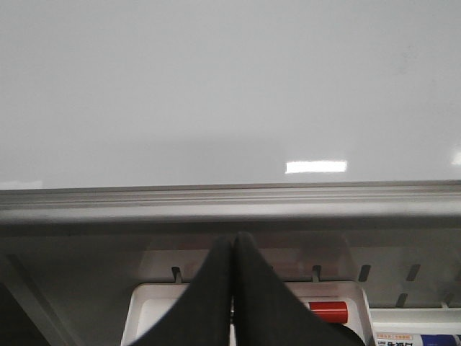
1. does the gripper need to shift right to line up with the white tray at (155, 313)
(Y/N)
N.
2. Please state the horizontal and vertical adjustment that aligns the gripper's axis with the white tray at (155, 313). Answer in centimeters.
6.6 cm to the left, then 15.5 cm down.
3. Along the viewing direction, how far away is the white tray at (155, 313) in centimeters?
30.5 cm.
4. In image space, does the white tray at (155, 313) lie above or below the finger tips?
Below.
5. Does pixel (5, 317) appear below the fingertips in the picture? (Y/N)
Y.
